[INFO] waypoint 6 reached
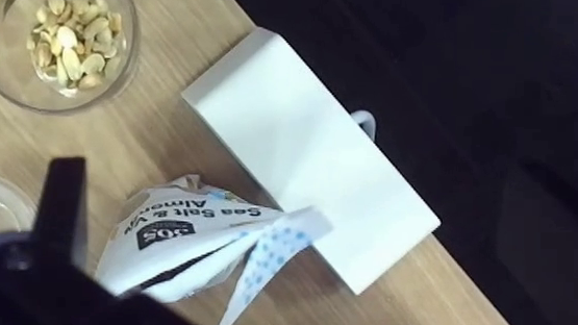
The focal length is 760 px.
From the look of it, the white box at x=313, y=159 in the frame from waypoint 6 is 52.1 centimeters from the camera.
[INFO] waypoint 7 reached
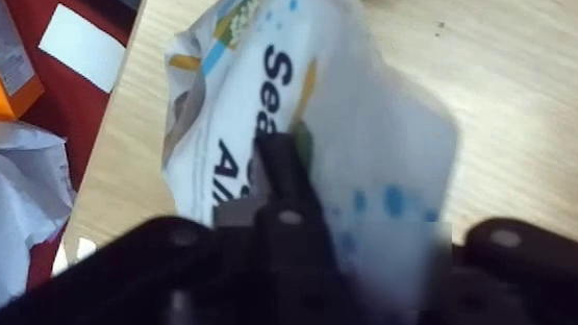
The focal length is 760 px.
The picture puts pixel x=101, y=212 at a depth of 42.7 centimeters.
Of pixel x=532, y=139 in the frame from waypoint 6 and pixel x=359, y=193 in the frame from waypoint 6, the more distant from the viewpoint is pixel x=532, y=139 in the frame from waypoint 6.
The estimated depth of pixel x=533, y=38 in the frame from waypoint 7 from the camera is 32.8 centimeters.
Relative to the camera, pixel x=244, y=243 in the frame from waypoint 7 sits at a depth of 13.1 centimeters.
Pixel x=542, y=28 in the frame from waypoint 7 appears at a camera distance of 32.5 centimeters.
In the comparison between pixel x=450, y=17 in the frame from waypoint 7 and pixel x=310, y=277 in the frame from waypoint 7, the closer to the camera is pixel x=310, y=277 in the frame from waypoint 7.
